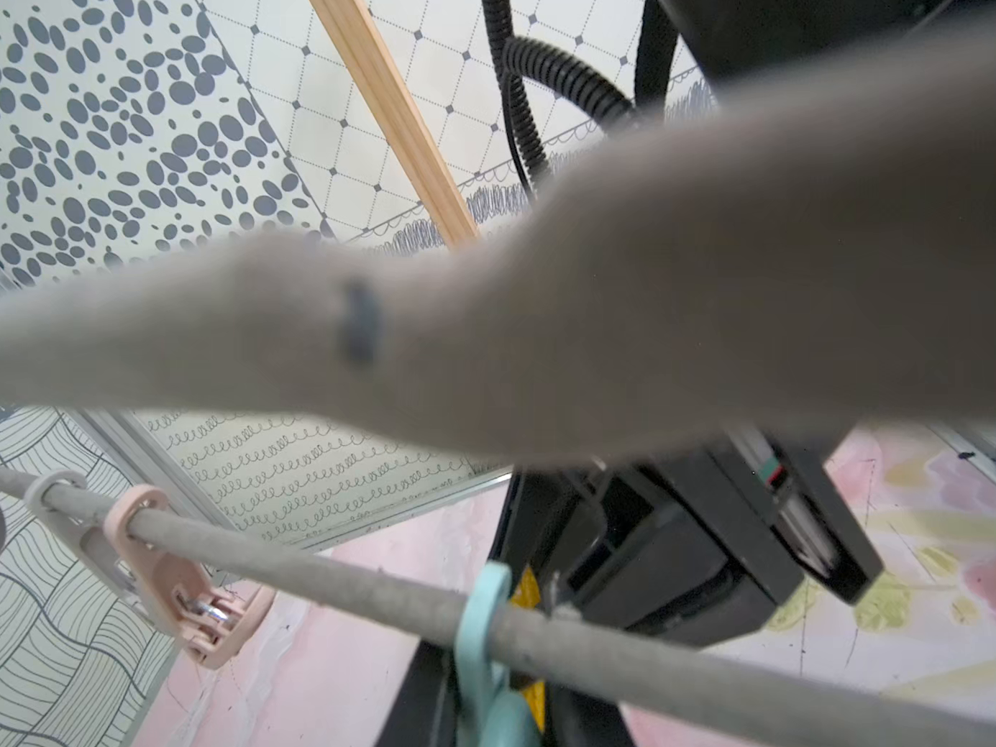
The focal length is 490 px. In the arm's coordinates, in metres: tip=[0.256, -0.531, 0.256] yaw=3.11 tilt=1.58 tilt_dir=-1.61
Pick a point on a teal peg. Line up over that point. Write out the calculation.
Teal peg: at (477, 654)
Where the gripper would land: below the picture
Error right in the picture ≈ 0.008 m
Error up in the picture ≈ -0.022 m (measured in the arm's xy plane; from this camera angle, the point appears above the landing spot)
Picture right, in the arm's axes = (cos(yaw), sin(yaw)) = (cos(3.11), sin(3.11)) = (-1.000, 0.032)
Picture up, in the arm's axes = (-sin(yaw), cos(yaw)) = (-0.032, -1.000)
Move = error right · picture right + error up · picture up = 0.008 · (-1.000, 0.032) + (-0.022) · (-0.032, -1.000) = (-0.007, 0.022) m
New position = tip + move = (0.256, -0.531) + (-0.007, 0.022) = (0.249, -0.509) m
Length of the move = √((-0.007)² + 0.022²) = 0.023 m
Lined up before the move (within 0.02 m)? 0.023 ≥ 0.02, so no
